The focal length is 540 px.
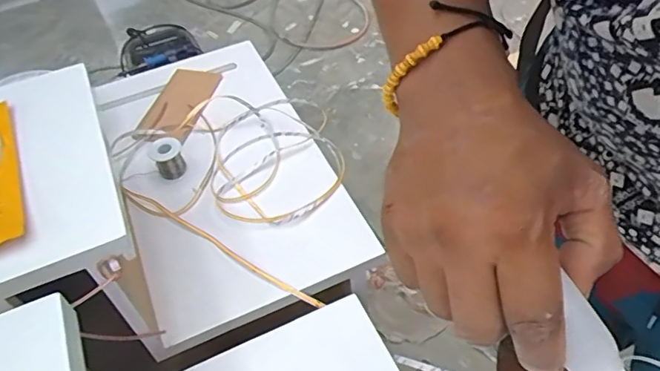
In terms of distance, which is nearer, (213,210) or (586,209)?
(586,209)

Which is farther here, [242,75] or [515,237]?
[242,75]

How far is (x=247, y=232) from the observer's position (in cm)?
82.6

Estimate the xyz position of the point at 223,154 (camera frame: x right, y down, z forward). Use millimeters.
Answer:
(-180, -52, 909)

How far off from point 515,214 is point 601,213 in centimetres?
5.7

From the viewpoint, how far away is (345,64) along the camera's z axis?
6.140 feet

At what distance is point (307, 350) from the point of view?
0.70 metres

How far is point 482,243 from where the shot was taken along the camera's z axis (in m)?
0.23

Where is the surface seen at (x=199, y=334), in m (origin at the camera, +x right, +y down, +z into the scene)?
(-0.170, 0.193, 0.697)

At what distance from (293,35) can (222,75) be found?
102.5cm

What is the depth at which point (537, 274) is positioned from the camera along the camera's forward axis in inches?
8.79

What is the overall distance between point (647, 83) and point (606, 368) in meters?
0.13

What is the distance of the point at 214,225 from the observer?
82.5cm

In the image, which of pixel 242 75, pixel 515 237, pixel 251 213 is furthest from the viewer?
pixel 242 75

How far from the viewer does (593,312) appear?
25.2 cm

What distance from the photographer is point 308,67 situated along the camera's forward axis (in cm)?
188.1

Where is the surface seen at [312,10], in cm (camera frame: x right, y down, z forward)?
(-7.0, -70.5, 216.6)

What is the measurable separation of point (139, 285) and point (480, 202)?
0.48 meters

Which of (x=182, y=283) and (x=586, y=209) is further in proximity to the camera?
(x=182, y=283)

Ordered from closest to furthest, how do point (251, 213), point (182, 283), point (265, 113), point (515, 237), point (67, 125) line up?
point (515, 237) → point (67, 125) → point (182, 283) → point (251, 213) → point (265, 113)

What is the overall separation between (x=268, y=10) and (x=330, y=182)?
161.5cm

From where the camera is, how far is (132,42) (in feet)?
5.12

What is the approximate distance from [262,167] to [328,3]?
4.861 ft
